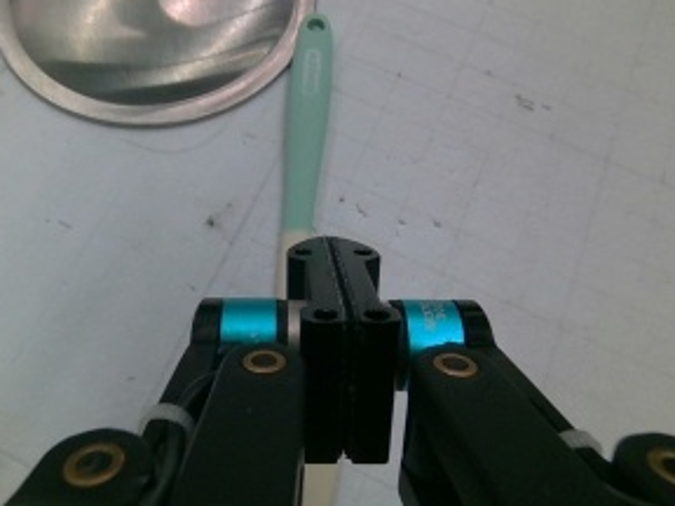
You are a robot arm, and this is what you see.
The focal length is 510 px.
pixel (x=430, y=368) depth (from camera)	6.8 cm.
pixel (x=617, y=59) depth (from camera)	24.8 cm.
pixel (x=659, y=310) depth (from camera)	20.8 cm.
